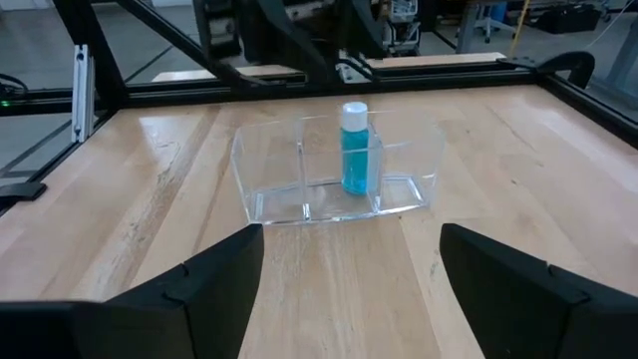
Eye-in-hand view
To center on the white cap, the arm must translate right.
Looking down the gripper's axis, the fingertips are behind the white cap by 19.2 centimeters.
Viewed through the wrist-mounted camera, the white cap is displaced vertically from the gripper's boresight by 1.5 centimeters up.
